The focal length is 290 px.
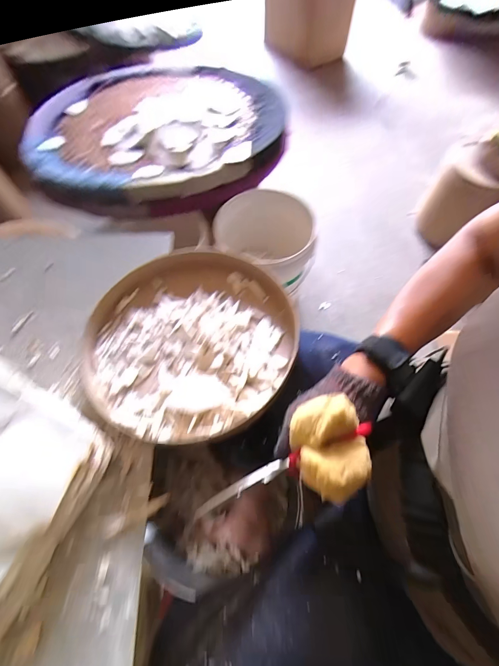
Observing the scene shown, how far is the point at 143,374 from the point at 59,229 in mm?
360

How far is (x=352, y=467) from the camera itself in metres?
0.246

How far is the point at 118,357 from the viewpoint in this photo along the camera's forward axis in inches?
17.32

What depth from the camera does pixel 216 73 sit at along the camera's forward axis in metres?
1.042

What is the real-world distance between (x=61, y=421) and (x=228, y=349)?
21.8 cm

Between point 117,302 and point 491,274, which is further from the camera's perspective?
point 117,302

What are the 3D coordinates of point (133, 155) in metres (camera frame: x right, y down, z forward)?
(-0.347, -0.530, 0.880)

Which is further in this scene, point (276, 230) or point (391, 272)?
point (391, 272)

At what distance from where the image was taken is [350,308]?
105.2 centimetres

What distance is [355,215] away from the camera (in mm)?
1317

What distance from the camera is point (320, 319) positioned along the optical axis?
3.428ft

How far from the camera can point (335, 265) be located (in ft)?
3.711

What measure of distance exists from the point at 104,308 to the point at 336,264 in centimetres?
90.0

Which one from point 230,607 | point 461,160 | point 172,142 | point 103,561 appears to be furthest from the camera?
point 461,160

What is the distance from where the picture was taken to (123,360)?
1.429 feet

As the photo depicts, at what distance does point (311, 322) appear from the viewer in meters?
1.043

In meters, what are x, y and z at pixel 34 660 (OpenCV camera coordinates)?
(-0.214, 0.326, 0.292)

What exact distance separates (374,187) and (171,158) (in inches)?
38.92

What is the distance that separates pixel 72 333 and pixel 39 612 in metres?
0.342

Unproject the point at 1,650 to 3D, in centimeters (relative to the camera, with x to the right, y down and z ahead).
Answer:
(-24.9, 31.8, 29.4)

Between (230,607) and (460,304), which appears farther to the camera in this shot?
(230,607)

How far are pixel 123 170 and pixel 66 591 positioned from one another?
906 mm

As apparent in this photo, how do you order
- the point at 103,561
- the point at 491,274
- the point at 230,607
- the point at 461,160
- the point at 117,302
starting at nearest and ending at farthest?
1. the point at 491,274
2. the point at 103,561
3. the point at 230,607
4. the point at 117,302
5. the point at 461,160
